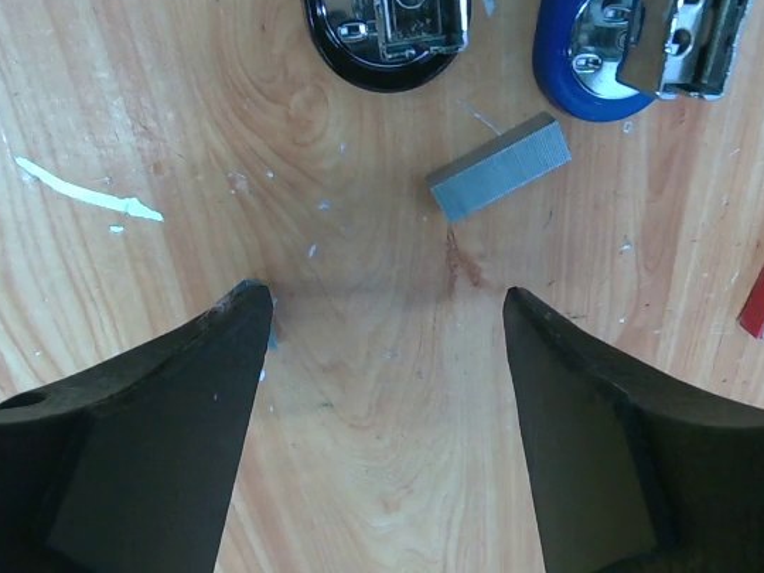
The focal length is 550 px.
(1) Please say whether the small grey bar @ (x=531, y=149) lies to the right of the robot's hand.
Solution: Yep
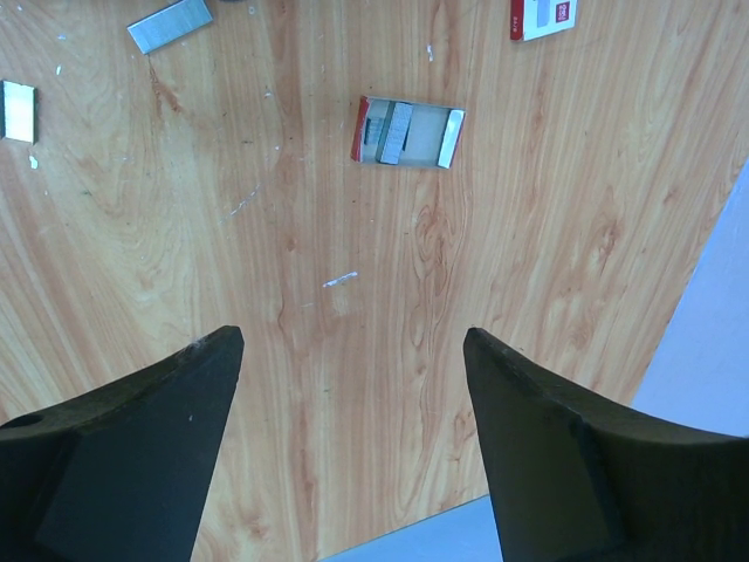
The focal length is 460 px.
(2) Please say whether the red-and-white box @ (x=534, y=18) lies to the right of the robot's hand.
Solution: Yep
